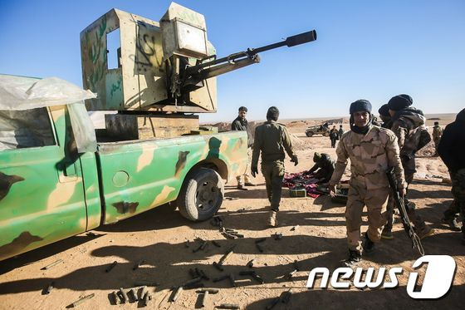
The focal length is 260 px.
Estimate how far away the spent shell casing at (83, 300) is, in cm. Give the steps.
Edge pixels: (71, 307), (94, 293)
Physical size ≈ 27.3 cm
Size in pixels = √((94 − 71)² + (307 − 293)²) = 27 px
Distance = focal length × physical size ÷ size in pixels = 260 × 27.3 ÷ 27 = 262.9 cm
